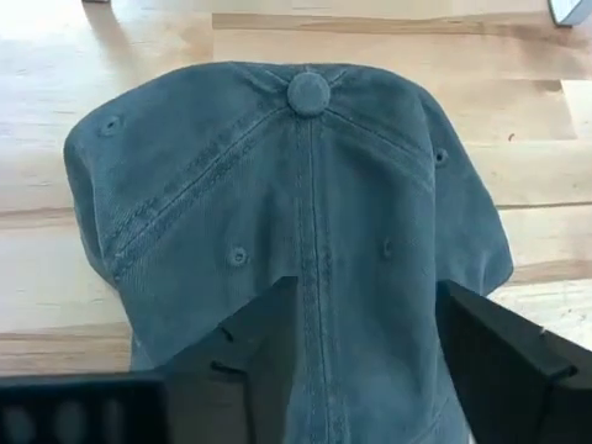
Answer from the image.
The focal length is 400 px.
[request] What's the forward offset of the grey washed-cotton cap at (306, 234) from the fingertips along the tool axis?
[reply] 54 mm
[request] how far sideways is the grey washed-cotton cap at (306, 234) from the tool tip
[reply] Left 22 mm
